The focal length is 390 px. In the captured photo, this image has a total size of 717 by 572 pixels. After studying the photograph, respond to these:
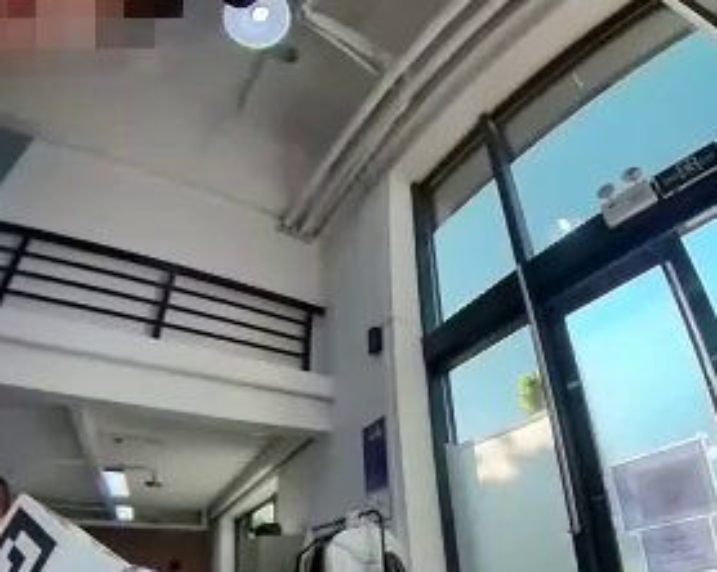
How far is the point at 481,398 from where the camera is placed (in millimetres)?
2149

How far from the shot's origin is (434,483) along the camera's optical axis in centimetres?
210.1

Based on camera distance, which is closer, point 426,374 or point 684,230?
point 684,230

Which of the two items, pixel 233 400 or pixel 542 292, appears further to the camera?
pixel 233 400

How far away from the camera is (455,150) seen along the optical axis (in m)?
3.37

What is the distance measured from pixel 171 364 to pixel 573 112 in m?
3.22

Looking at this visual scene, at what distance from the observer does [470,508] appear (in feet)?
6.21

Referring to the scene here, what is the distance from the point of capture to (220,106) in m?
3.64

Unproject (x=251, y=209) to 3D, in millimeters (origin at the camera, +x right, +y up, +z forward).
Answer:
(-1069, 772, 4213)

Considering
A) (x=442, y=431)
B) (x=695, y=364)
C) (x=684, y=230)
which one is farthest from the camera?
(x=442, y=431)

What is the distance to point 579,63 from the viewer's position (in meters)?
2.54

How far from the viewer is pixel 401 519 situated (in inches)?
75.58

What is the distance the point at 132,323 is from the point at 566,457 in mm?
3182

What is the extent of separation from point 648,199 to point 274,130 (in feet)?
10.69

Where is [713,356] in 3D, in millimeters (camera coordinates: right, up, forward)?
(1287, -173, 1053)

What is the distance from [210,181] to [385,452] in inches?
124.41

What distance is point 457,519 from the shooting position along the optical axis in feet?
6.40

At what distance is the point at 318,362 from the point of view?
11.900 ft

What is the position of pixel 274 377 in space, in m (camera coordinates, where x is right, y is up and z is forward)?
(-0.668, -0.681, 3.096)

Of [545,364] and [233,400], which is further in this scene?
[233,400]

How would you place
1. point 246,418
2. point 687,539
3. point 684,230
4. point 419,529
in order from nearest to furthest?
point 687,539, point 684,230, point 419,529, point 246,418

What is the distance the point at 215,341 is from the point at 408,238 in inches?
69.54

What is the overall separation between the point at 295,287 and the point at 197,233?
1008 millimetres
